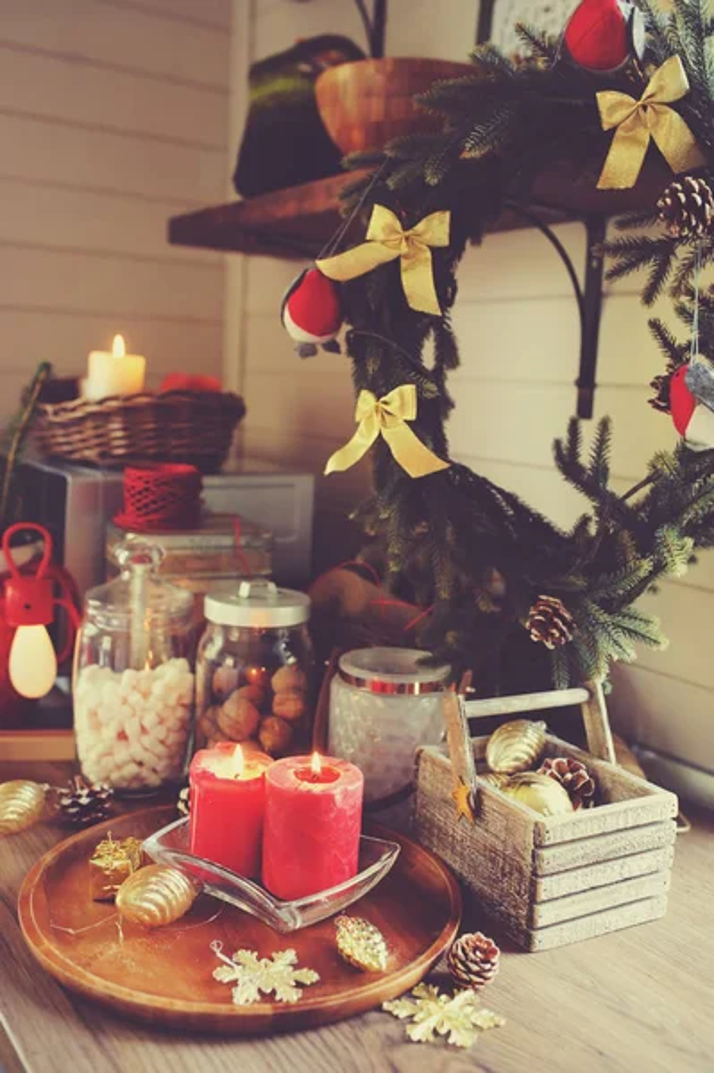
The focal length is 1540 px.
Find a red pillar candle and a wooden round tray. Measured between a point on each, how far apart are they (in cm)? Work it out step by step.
Red pillar candle: pixel (310, 825), depth: about 123.1 cm
Wooden round tray: pixel (190, 957), depth: about 118.4 cm
Gap in the image plane: about 13.0 cm
Depth gap = 123.1 - 118.4 = 4.7 cm
Total distance = sqrt(gap in the image plane^2 + depth gap^2) = sqrt(13.0^2 + 4.7^2) = 13.8 cm
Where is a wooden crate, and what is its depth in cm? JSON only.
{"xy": [553, 850], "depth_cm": 121.8}
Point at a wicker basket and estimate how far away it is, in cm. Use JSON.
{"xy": [142, 428], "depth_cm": 178.0}
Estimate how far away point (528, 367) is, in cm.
173.1
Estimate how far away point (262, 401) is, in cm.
226.7
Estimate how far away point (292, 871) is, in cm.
123.9
